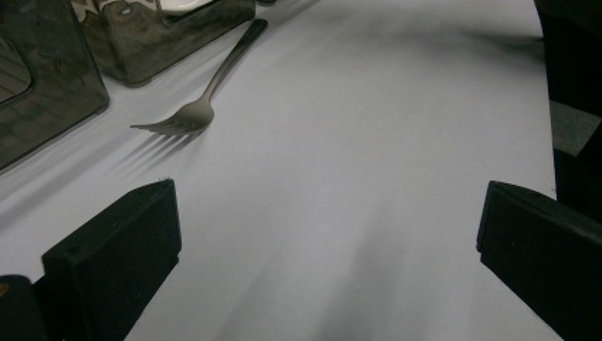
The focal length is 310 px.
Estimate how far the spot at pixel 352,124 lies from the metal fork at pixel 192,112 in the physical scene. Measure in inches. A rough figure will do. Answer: 4 inches or so.
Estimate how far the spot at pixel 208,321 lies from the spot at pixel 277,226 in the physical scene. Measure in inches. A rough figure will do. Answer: 2 inches or so.
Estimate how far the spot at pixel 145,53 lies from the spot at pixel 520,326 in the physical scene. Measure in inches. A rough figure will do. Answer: 10 inches or so.
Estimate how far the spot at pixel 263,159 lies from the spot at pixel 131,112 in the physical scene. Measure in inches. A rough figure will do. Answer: 4 inches or so.
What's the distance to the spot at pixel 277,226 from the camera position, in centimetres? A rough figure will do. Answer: It's about 15 centimetres away.
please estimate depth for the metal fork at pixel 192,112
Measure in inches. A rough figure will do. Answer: The camera is 8 inches from the metal fork at pixel 192,112.
